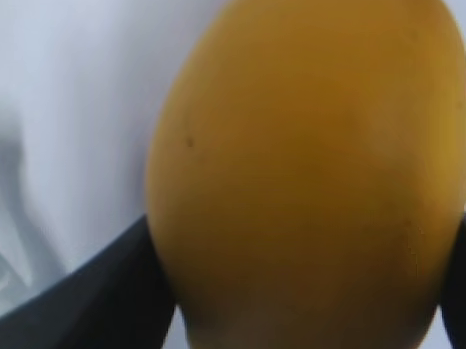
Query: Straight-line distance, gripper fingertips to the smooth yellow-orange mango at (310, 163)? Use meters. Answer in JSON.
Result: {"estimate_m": 0.050}
